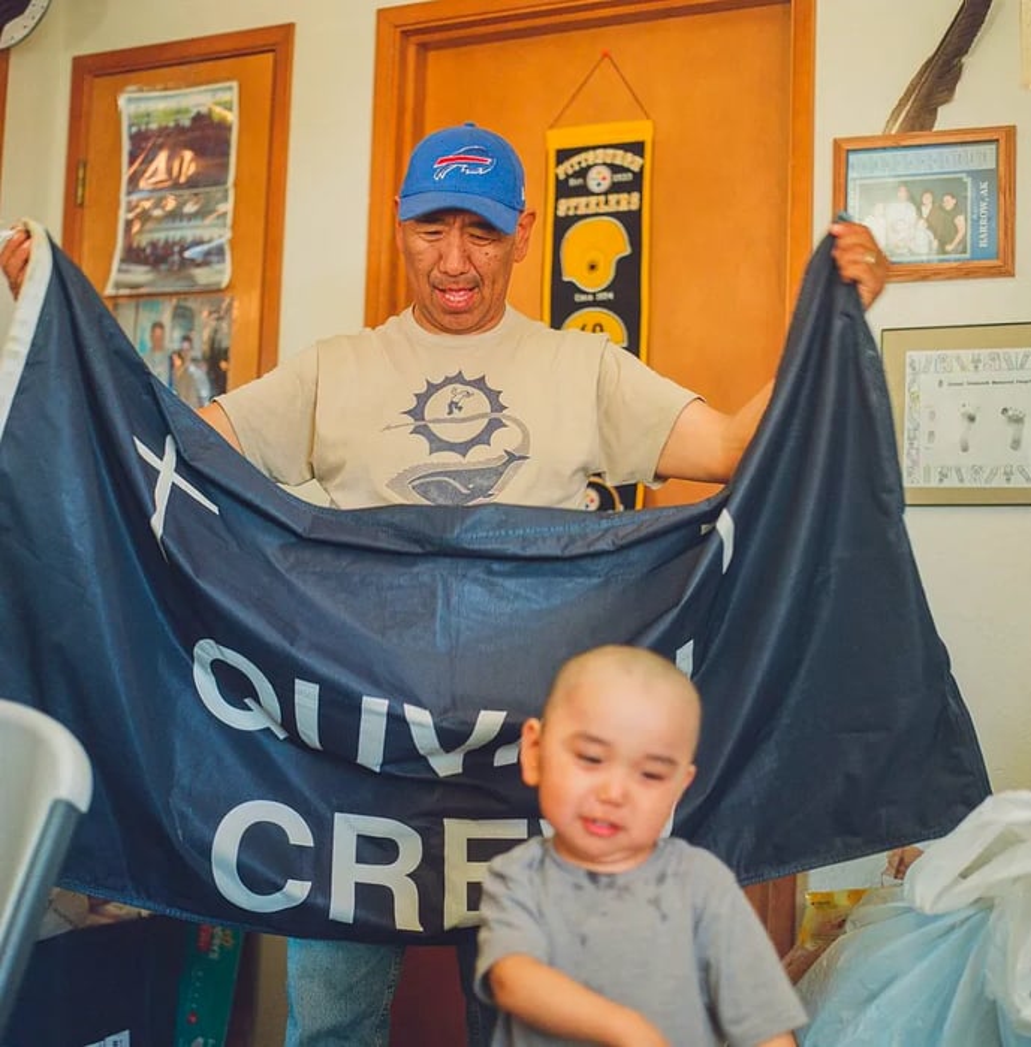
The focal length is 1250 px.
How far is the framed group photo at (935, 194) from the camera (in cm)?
235.5
